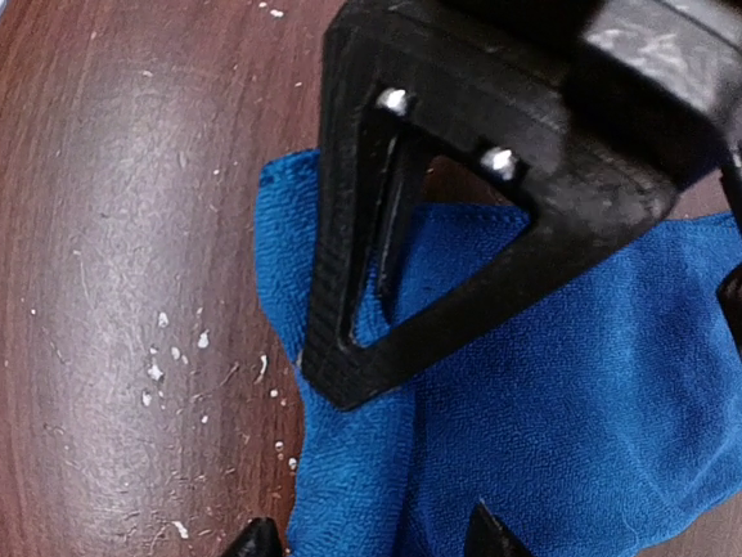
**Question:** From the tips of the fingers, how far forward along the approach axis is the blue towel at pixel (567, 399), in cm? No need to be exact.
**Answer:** 4

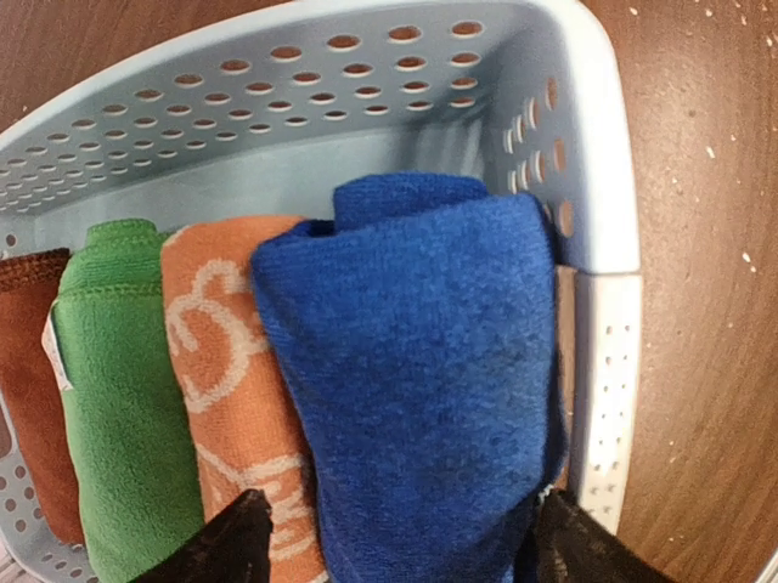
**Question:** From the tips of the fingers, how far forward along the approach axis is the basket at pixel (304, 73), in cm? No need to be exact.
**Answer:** 5

